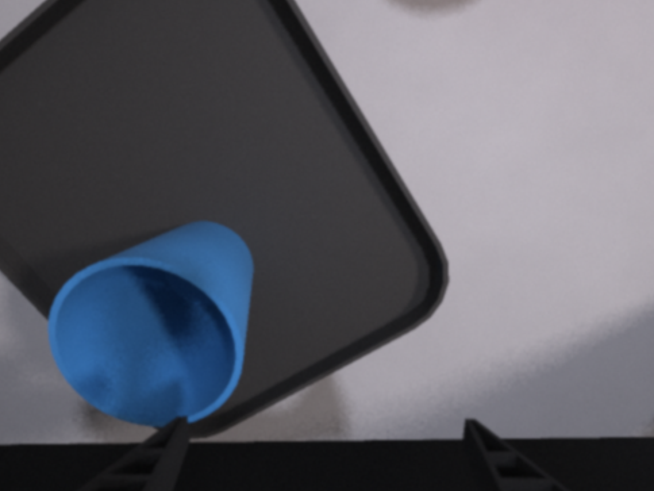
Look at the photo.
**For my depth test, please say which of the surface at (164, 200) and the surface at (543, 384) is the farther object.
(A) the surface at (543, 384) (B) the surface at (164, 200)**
A

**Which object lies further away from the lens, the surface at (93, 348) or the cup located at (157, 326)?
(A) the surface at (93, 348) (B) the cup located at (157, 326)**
B

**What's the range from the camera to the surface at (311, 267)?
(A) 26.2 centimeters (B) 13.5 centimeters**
A

